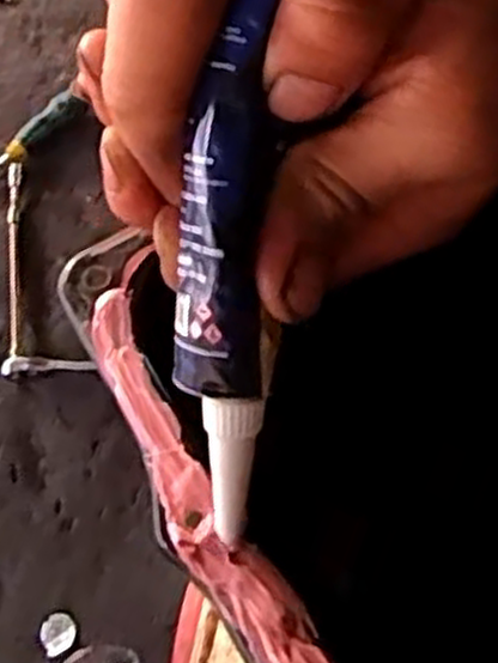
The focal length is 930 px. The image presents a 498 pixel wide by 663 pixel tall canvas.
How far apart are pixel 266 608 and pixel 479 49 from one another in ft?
0.448

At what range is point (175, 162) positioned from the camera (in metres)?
0.202

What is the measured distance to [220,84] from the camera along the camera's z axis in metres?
0.189

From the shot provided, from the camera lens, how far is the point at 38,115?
37.51 inches

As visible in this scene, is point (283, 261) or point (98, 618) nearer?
point (283, 261)

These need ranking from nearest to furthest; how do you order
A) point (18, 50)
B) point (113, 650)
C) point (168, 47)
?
1. point (168, 47)
2. point (113, 650)
3. point (18, 50)

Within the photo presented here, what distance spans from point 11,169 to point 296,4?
82.5 centimetres

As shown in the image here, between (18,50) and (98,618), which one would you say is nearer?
(98,618)

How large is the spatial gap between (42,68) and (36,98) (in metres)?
0.039

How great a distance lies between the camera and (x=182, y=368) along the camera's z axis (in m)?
0.220

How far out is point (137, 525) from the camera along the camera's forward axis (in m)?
0.833

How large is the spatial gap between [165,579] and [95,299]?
1.938 feet

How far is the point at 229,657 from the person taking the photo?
321 mm

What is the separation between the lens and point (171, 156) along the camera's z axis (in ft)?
0.660

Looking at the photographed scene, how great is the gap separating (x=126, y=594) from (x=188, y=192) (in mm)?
667

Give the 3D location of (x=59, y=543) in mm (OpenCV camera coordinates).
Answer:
(-161, 178, 830)

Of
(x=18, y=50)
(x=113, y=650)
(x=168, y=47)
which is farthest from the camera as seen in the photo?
(x=18, y=50)

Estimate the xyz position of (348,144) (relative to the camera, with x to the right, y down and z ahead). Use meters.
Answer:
(0.022, -0.040, 0.196)

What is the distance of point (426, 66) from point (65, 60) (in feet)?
2.907

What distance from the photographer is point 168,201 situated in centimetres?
21.5

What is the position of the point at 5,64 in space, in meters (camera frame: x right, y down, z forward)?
(-0.268, -0.295, 1.005)

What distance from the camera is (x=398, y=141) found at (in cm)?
18.8

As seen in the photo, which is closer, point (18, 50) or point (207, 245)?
point (207, 245)
